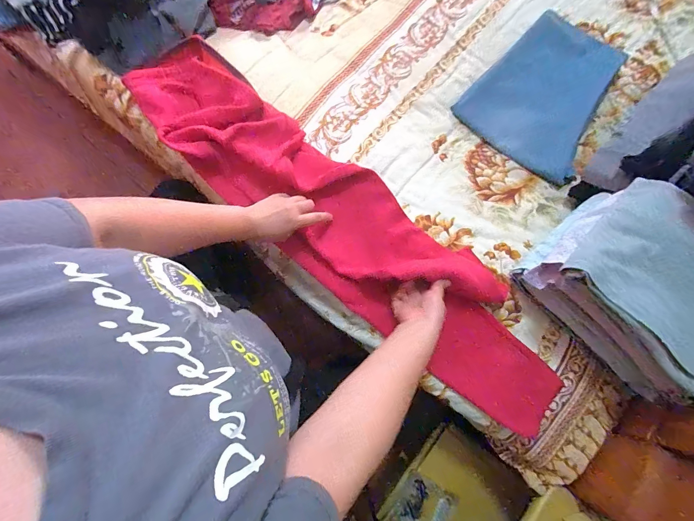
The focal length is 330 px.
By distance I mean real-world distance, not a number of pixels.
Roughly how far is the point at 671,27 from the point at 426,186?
0.694m

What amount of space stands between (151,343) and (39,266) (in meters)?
0.090

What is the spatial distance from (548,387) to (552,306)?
5.04 inches

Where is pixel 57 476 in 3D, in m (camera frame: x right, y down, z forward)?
(-0.147, 0.110, 0.167)

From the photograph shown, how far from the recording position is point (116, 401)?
0.675 ft

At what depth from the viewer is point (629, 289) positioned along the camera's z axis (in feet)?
1.392

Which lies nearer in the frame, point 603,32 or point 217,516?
point 217,516

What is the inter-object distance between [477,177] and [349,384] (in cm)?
48.7

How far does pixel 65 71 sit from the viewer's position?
0.737 m

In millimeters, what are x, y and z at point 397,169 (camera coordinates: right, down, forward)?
(99, -179, 645)

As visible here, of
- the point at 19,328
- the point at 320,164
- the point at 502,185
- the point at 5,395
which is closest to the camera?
the point at 5,395

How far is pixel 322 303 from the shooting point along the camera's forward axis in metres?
0.626

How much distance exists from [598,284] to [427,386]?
292 millimetres

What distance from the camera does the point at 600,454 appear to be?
51.7cm

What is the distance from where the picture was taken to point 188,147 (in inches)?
23.38

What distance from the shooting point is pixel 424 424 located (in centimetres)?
72.9

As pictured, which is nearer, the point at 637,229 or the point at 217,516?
the point at 217,516

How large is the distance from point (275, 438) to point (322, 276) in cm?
34.9

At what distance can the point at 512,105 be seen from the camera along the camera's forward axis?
0.657m

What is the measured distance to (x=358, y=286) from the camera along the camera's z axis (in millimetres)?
580

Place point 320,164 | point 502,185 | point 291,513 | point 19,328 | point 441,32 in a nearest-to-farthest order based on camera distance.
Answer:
point 19,328, point 291,513, point 320,164, point 502,185, point 441,32

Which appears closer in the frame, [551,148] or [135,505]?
[135,505]

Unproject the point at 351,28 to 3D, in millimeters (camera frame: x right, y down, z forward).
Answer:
(11, -523, 738)
